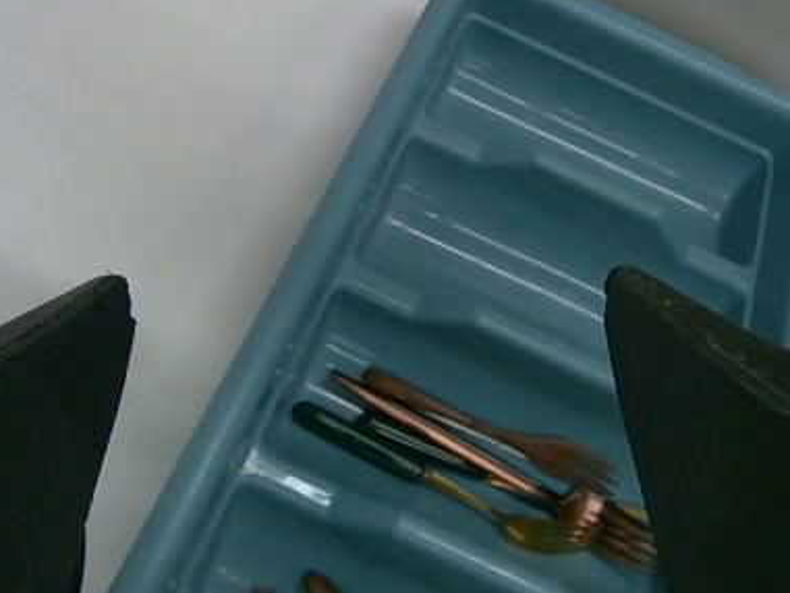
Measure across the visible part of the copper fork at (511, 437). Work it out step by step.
True size ~ 15.7 cm
Opposite edges: (364, 379), (612, 478)
Size in the image = sqrt((612 - 364)**2 + (478 - 379)**2) = 267 px
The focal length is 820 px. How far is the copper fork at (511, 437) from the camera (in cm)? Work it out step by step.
Depth = focal length * true size / size in the image = 820 * 15.7 / 267 = 48.2 cm
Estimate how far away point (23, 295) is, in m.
0.484
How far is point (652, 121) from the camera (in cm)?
60.1
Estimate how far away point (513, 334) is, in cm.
45.5
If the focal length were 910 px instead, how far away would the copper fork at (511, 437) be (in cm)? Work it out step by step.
Depth = focal length * true size / size in the image = 910 * 15.7 / 267 = 53.5 cm
